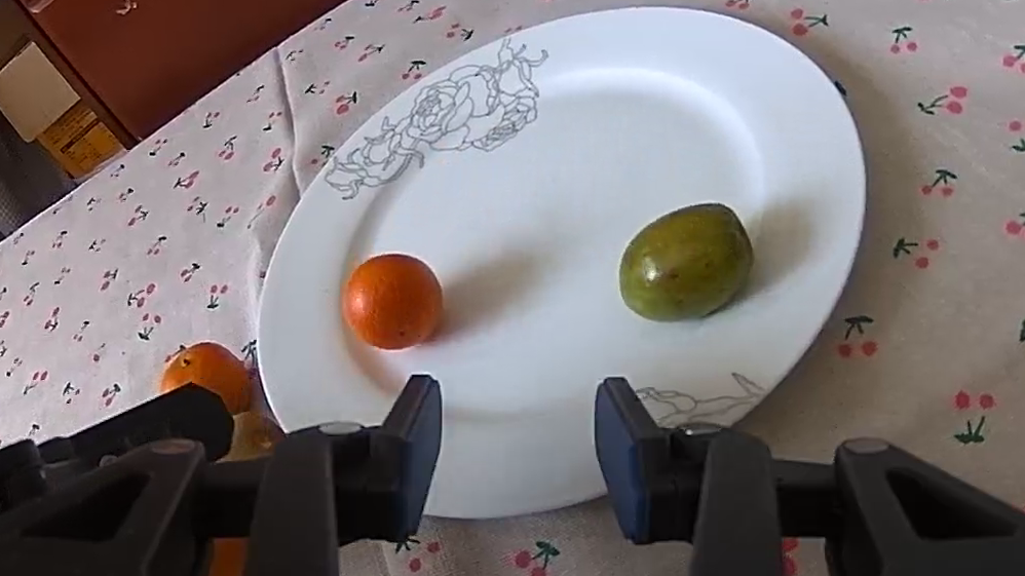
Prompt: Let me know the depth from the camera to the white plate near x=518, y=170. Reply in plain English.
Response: Along the camera's viewing axis, the white plate near x=518, y=170 is 270 millimeters out.

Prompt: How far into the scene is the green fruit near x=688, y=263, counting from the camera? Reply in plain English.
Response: The green fruit near x=688, y=263 sits 188 millimeters from the camera.

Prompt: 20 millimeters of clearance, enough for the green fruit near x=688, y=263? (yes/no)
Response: no

